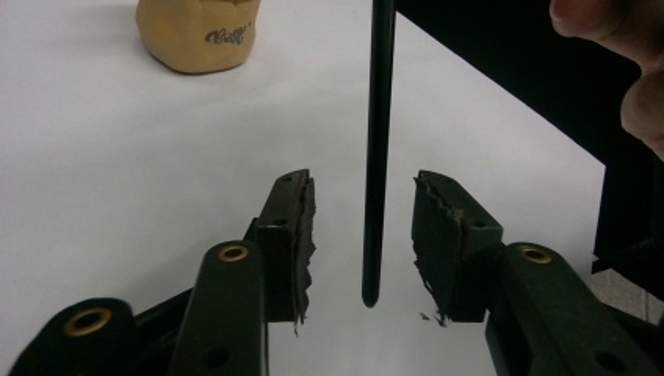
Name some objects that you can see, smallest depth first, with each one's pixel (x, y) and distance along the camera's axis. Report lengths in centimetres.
black rod: [382, 35], 8.6 cm
tan paper bag: [188, 36], 22.3 cm

